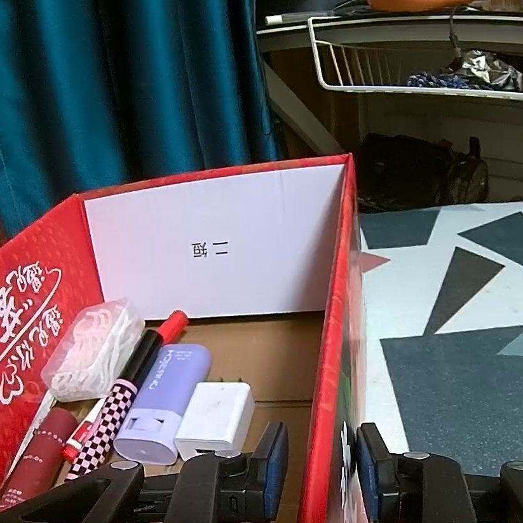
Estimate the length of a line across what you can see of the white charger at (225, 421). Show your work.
True size ~ 3.9 cm
Edges: (182, 421), (250, 421)
Size in pixels = 250 - 182 = 68 px
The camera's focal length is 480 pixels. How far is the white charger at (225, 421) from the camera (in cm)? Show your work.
Distance from the camera = focal length * true size / size in pixels = 480 * 3.9 / 68 = 27.5 cm
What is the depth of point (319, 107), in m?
0.93
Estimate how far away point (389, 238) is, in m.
0.49
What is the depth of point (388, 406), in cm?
28.8
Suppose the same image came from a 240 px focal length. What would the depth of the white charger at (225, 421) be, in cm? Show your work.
Distance from the camera = focal length * true size / size in pixels = 240 * 3.9 / 68 = 13.8 cm
